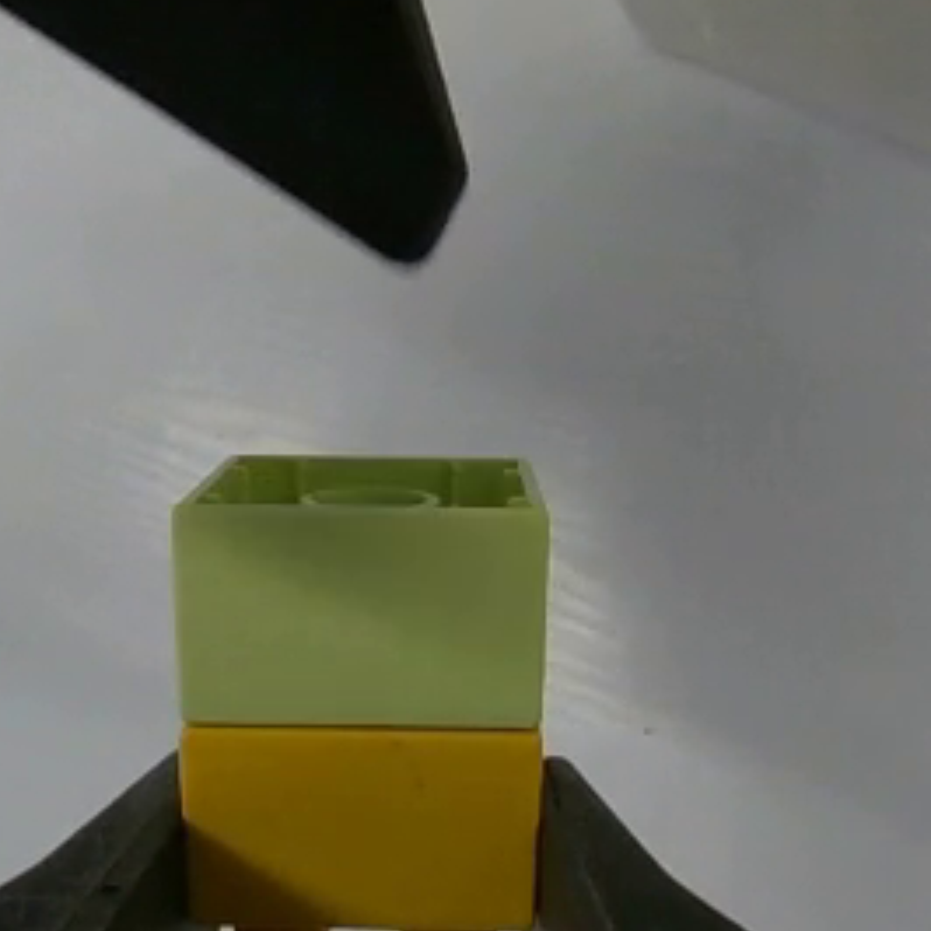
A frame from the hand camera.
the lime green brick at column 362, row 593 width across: 3.1 cm
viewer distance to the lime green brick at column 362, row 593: 11.5 cm
